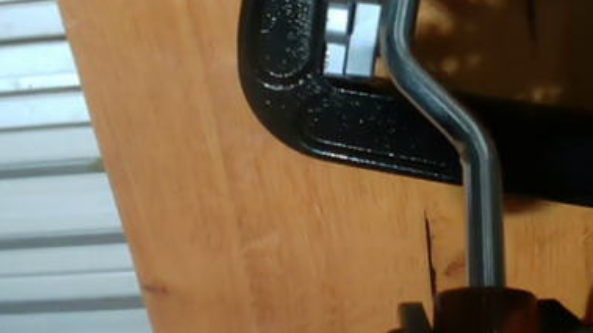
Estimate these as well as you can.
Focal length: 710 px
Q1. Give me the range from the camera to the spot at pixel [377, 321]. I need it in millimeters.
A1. 406 millimeters

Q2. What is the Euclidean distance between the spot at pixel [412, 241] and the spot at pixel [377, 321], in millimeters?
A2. 58 millimeters

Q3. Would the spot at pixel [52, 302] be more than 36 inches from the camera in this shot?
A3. No

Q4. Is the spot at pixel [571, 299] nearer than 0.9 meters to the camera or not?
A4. Yes

